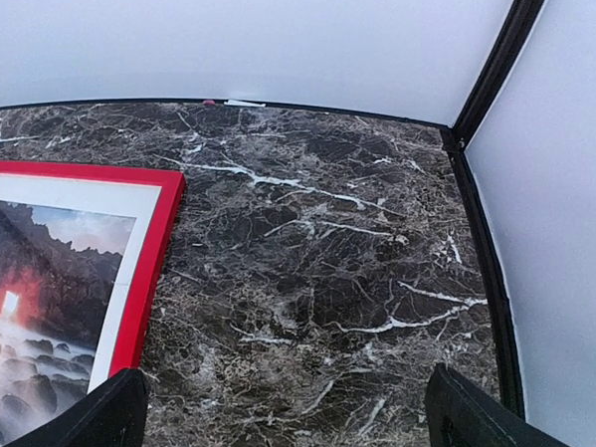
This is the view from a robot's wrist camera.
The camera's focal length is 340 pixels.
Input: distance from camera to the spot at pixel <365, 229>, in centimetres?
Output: 39.1 centimetres
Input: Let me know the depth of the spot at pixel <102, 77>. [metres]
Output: 0.465 metres
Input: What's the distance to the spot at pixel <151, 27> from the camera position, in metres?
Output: 0.403 metres
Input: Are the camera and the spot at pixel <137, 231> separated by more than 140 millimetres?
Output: yes
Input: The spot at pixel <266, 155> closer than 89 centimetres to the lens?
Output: yes
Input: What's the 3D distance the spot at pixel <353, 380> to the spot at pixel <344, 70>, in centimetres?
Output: 41.7 centimetres
